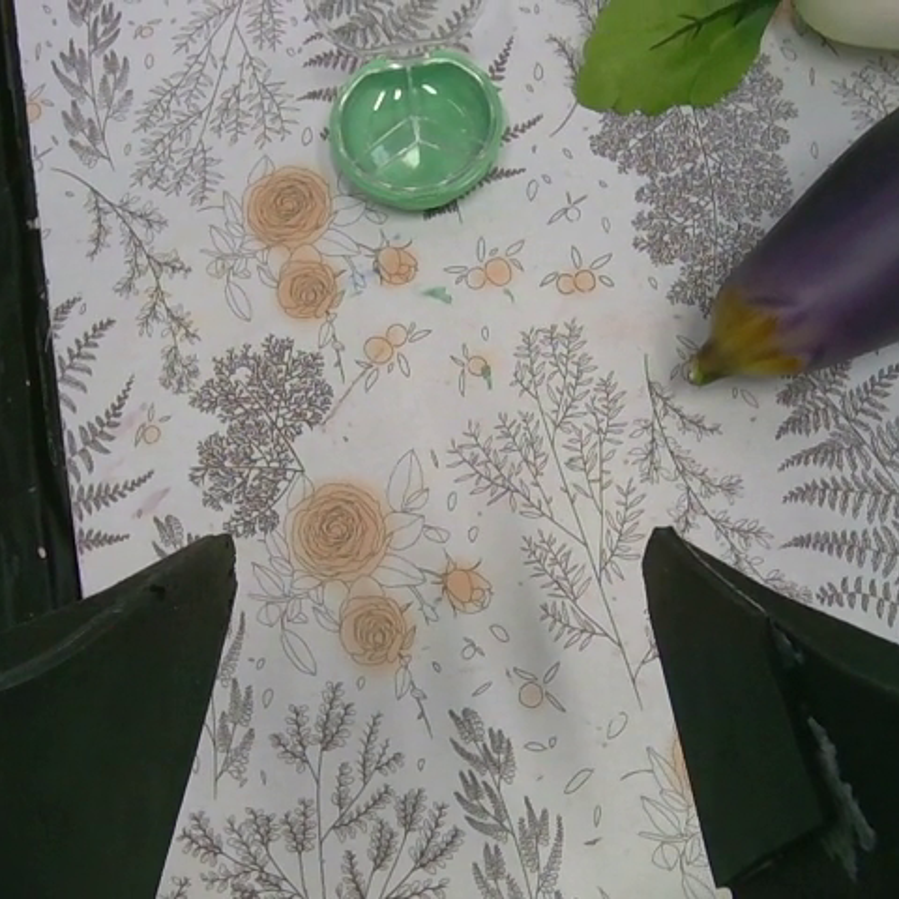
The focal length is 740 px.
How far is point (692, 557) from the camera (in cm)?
12.8
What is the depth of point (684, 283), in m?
0.31
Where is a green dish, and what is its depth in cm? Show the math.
Pixel: (414, 126)
Edge pixels: (330, 144), (503, 121)
Apparent span = √((503 - 330)² + (144 - 121)²) = 175 px
Actual span ≈ 7.3 cm
Depth = focal length × actual span / apparent span = 740 × 7.3 / 175 = 30.9 cm
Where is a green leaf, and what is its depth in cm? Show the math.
Pixel: (656, 55)
Edge pixels: (585, 57), (755, 57)
Apparent span = 755 - 585 = 170 px
Actual span ≈ 7.4 cm
Depth = focal length × actual span / apparent span = 740 × 7.4 / 170 = 32.2 cm
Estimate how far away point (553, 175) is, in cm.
32.0
